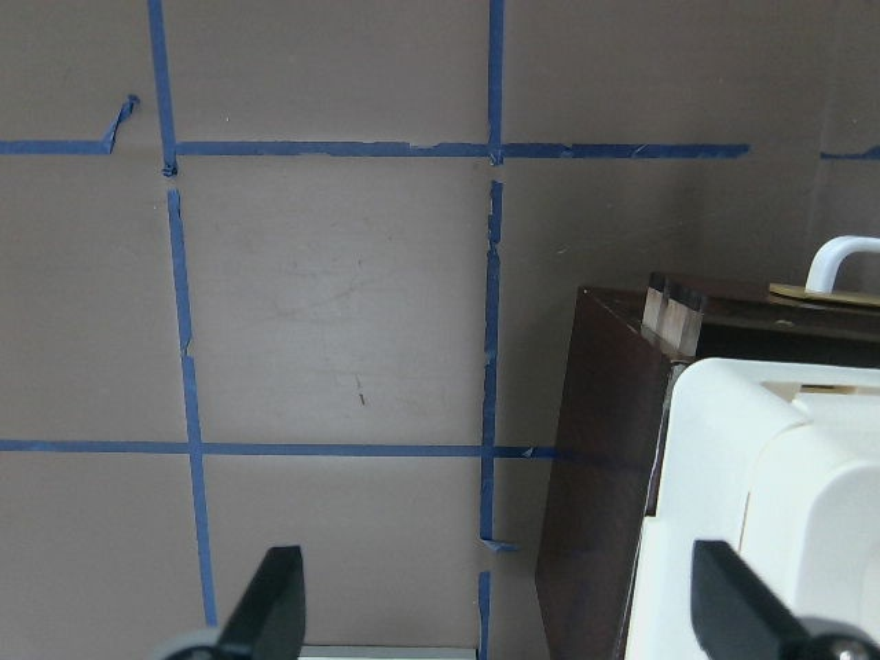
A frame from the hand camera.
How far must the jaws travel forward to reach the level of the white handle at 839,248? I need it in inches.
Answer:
8.3 inches
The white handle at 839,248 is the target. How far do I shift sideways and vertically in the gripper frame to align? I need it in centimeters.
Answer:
20.9 centimeters to the right / 8.2 centimeters up
